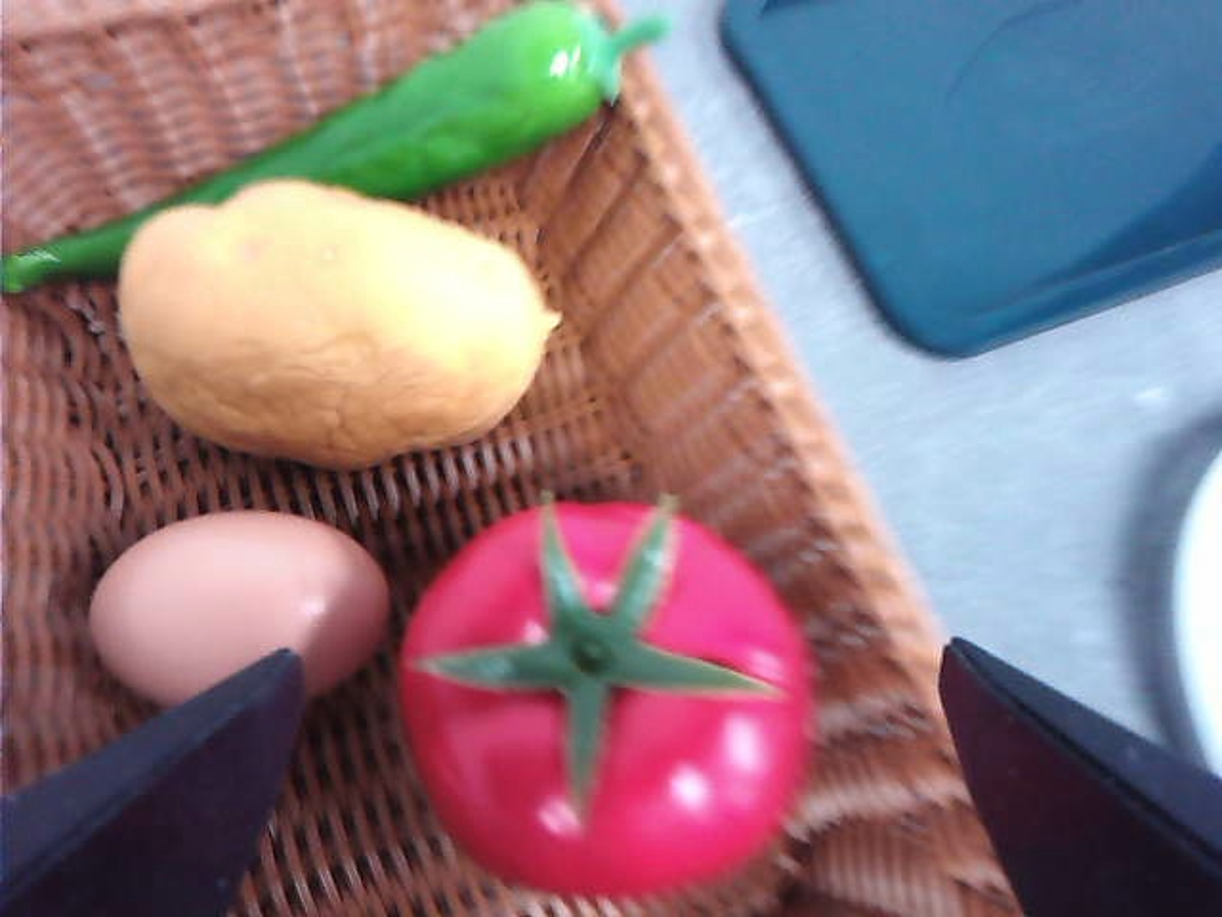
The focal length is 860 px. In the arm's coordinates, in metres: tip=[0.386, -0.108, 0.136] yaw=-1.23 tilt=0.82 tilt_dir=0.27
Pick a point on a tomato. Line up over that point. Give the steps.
Tomato: pixel (608, 698)
Where the gripper would land: (616, 709)
Gap right in the picture ≈ -0.001 m
Gap up in the picture ≈ 0.003 m
Picture right, in the arm's axes = (cos(yaw), sin(yaw)) = (cos(-1.23), sin(-1.23)) = (0.334, -0.942)
Picture up, in the arm's axes = (-sin(yaw), cos(yaw)) = (0.942, 0.334)
Move = gap right * picture right + gap up * picture up = -0.001 * (0.334, -0.942) + 0.003 * (0.942, 0.334) = (0.002, 0.002) m
Target = tip + move = (0.386, -0.108) + (0.002, 0.002) = (0.388, -0.106) m
Distance to move = sqrt(0.002^2 + 0.002^2) = 0.003 m
Lined up before moving (within 0.02 m)? 0.003 < 0.02, so yes
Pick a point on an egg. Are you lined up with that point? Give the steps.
Egg: pixel (233, 600)
Where the gripper would land: (616, 709)
Gap right in the picture ≈ -0.078 m
Gap up in the picture ≈ 0.026 m
Picture right, in the arm's axes = (cos(yaw), sin(yaw)) = (cos(-1.23), sin(-1.23)) = (0.334, -0.942)
Picture up, in the arm's axes = (-sin(yaw), cos(yaw)) = (0.942, 0.334)
Move = gap right * picture right + gap up * picture up = -0.078 * (0.334, -0.942) + 0.026 * (0.942, 0.334) = (-0.002, 0.082) m
Target = tip + move = (0.386, -0.108) + (-0.002, 0.082) = (0.384, -0.026) m
Distance to move = sqrt((-0.002)^2 + 0.082^2) = 0.082 m
Lined up (within 0.02 m)? 0.082 >= 0.02, so no
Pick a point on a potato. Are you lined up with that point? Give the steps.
Potato: pixel (327, 319)
Where the gripper would land: (616, 709)
Gap right in the picture ≈ -0.062 m
Gap up in the picture ≈ 0.082 m
Picture right, in the arm's axes = (cos(yaw), sin(yaw)) = (cos(-1.23), sin(-1.23)) = (0.334, -0.942)
Picture up, in the arm's axes = (-sin(yaw), cos(yaw)) = (0.942, 0.334)
Move = gap right * picture right + gap up * picture up = -0.062 * (0.334, -0.942) + 0.082 * (0.942, 0.334) = (0.057, 0.086) m
Target = tip + move = (0.386, -0.108) + (0.057, 0.086) = (0.443, -0.022) m
Distance to move = sqrt(0.057^2 + 0.086^2) = 0.103 m
Lined up (within 0.02 m)? 0.103 >= 0.02, so no
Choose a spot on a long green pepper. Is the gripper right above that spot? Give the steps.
Long green pepper: pixel (363, 136)
Where the gripper would land: (616, 709)
Gap right in the picture ≈ -0.066 m
Gap up in the picture ≈ 0.150 m
Picture right, in the arm's axes = (cos(yaw), sin(yaw)) = (cos(-1.23), sin(-1.23)) = (0.334, -0.942)
Picture up, in the arm's axes = (-sin(yaw), cos(yaw)) = (0.942, 0.334)
Move = gap right * picture right + gap up * picture up = -0.066 * (0.334, -0.942) + 0.150 * (0.942, 0.334) = (0.119, 0.112) m
Target = tip + move = (0.386, -0.108) + (0.119, 0.112) = (0.505, 0.004) m
Distance to move = sqrt(0.119^2 + 0.112^2) = 0.163 m
Lined up (within 0.02 m)? 0.163 >= 0.02, so no
